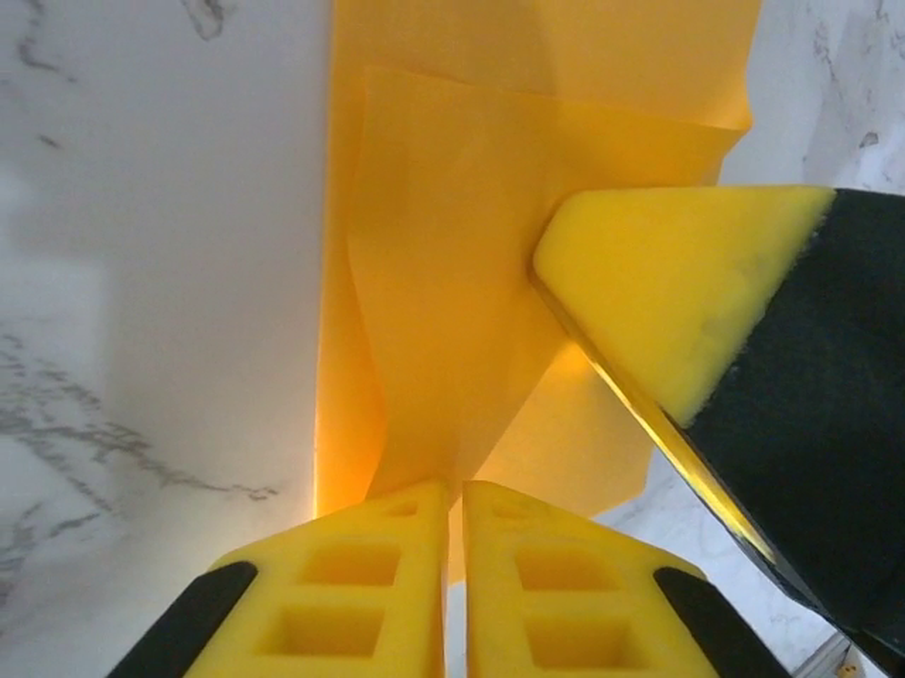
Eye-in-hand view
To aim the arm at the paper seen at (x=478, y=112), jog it 3 mm right and 62 mm up.
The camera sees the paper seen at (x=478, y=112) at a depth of 79 mm.
